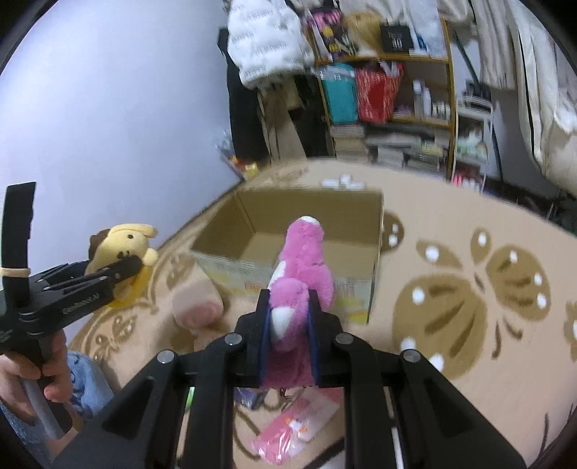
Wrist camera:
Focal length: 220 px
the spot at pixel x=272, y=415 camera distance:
21 centimeters
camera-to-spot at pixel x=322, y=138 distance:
120 centimeters
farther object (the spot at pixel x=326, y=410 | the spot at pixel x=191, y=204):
the spot at pixel x=191, y=204
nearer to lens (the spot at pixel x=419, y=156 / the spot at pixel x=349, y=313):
the spot at pixel x=349, y=313
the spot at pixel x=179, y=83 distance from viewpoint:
90 centimeters
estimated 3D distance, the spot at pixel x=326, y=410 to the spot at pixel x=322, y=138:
129 centimeters
